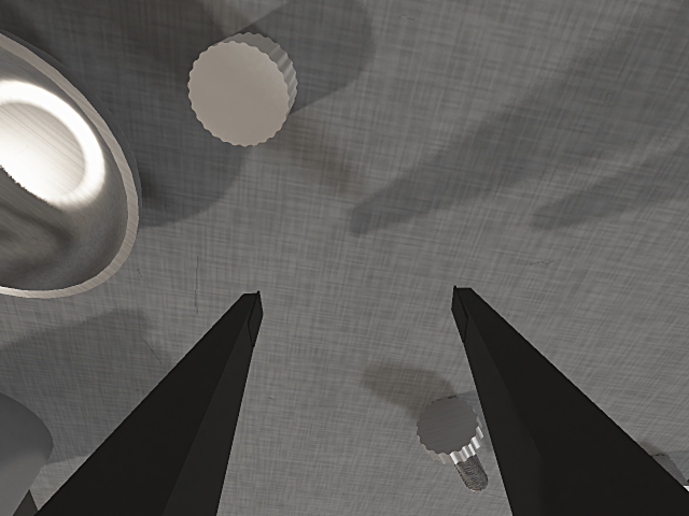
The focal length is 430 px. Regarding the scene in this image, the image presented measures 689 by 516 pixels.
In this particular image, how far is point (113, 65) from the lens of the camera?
0.426 feet

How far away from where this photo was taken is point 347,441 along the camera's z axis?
22.7 cm

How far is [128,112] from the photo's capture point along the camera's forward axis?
0.450ft

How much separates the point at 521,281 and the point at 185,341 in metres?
0.143

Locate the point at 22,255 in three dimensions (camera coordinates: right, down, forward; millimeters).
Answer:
(-111, -1, 149)

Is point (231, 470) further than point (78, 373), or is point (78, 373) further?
point (231, 470)

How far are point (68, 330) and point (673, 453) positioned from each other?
0.304 meters

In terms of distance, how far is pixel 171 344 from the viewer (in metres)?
0.191

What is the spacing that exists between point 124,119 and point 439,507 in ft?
0.864

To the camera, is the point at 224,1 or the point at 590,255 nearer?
the point at 224,1

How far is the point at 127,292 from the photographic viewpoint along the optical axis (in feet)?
0.578

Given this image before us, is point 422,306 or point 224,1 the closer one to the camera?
point 224,1

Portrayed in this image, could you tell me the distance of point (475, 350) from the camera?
118 mm

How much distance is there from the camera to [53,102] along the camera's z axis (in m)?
0.132

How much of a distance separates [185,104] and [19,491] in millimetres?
204

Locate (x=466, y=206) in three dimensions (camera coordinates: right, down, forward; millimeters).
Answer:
(43, -18, 153)

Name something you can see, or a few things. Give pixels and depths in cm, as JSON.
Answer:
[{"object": "cap", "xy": [242, 88], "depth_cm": 11.3}, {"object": "bolt", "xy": [454, 439], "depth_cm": 18.9}, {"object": "bowl", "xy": [60, 180], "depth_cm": 14.6}]

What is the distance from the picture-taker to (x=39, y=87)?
0.129 m
